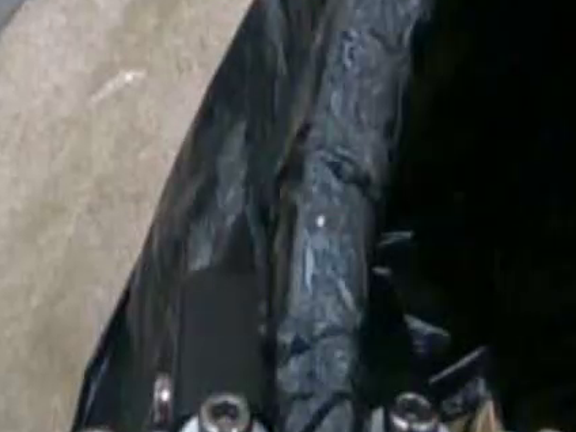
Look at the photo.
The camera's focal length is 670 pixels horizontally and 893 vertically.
Guess how far the spot at pixel x=197, y=379 is from the lens. In cm, please.

It's roughly 10 cm from the lens.

How far is the spot at pixel x=175, y=75 away from the spot at pixel x=108, y=19 (cm)?

It's about 8 cm.

Can you tell how far the spot at pixel x=159, y=71 is from the camera (cm)?

Depth: 58 cm.

